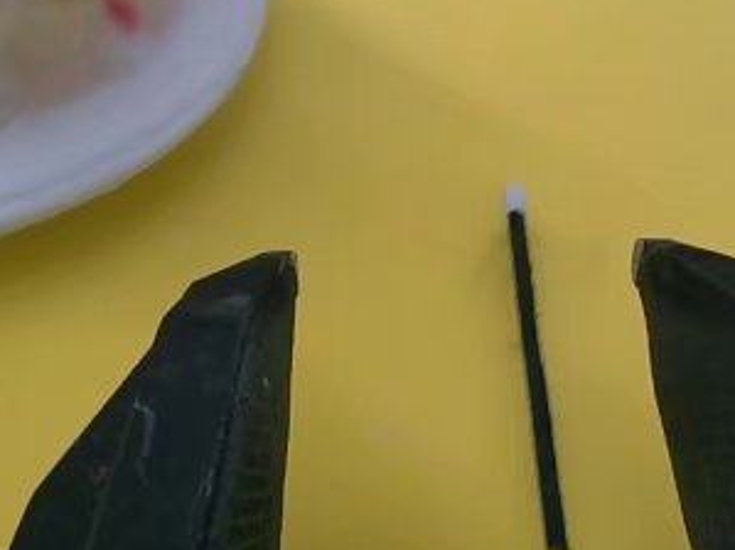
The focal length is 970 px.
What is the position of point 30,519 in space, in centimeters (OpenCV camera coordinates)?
(-2.2, 1.6, 6.5)

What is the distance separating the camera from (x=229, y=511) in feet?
0.215

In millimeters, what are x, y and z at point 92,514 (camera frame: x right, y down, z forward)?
(-18, 16, 65)

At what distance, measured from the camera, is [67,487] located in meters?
0.066

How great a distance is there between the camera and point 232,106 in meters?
0.165

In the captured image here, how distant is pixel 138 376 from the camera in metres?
0.074

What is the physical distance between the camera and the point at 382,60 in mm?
179

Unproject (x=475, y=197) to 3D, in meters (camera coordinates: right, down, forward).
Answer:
(0.018, -0.013, 0.161)

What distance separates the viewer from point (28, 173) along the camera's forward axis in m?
0.128

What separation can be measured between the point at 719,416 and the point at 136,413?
0.048 meters

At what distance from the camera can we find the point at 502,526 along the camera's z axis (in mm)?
122

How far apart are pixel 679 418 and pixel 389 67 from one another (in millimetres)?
104

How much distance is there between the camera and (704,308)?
0.084m

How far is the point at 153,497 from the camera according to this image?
0.065 m

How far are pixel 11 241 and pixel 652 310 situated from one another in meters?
0.092
